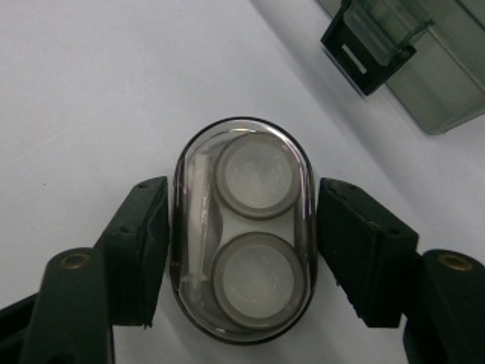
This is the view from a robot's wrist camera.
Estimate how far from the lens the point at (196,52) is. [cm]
Approx. 12.2 cm

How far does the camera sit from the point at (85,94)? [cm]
Approx. 11.5 cm

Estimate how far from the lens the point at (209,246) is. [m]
Approx. 0.084 m

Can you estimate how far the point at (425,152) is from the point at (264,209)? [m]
Approx. 0.066 m

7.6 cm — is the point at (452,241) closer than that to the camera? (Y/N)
N

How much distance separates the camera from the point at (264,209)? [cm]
Approx. 9.5 cm

